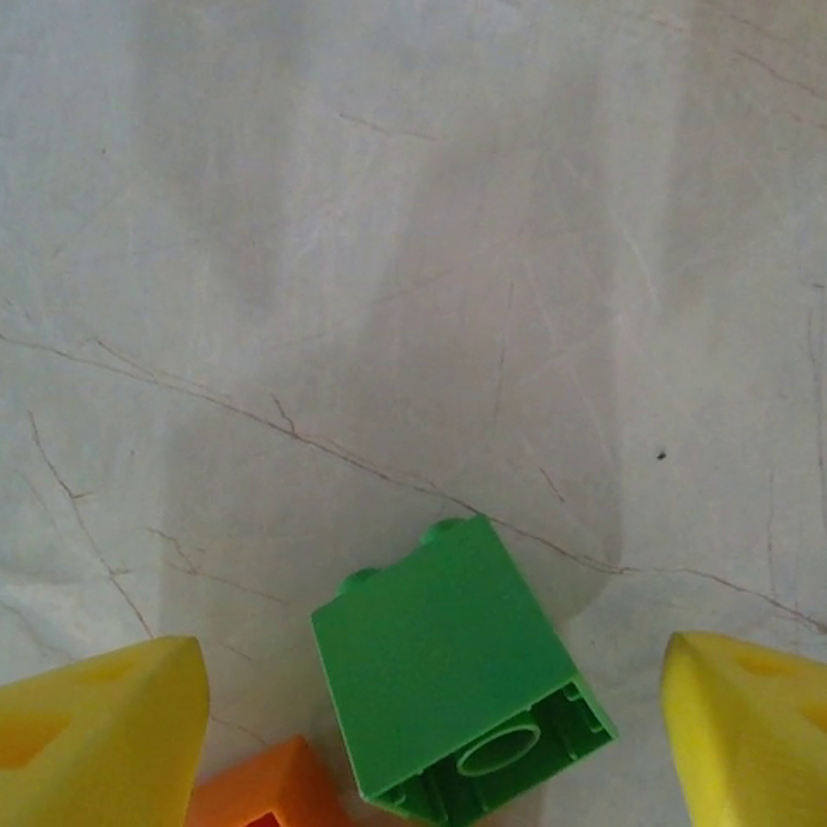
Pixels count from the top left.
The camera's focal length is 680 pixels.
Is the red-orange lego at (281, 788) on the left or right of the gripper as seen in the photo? left
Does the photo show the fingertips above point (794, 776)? yes
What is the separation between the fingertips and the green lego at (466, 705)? 0.006 m
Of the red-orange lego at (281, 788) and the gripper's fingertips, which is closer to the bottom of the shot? the red-orange lego at (281, 788)
